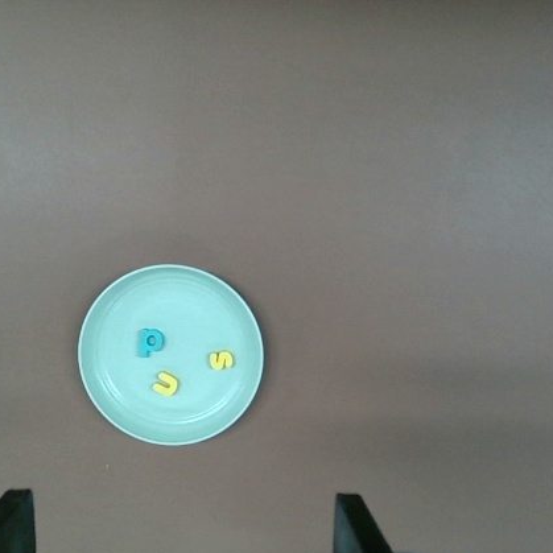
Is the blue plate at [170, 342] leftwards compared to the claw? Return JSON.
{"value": true}
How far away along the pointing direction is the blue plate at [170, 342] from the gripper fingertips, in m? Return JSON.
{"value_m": 0.402}
